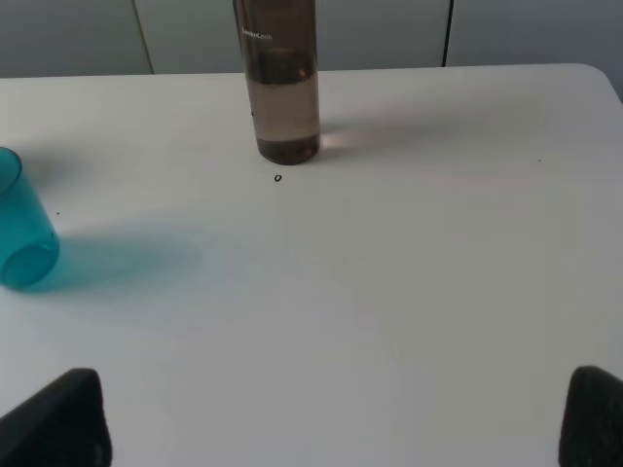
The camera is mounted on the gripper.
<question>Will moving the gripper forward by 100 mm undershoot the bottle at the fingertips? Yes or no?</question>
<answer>yes</answer>
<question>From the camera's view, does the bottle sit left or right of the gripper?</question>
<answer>left</answer>
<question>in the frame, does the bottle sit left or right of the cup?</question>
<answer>right</answer>
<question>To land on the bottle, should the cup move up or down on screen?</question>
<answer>up</answer>
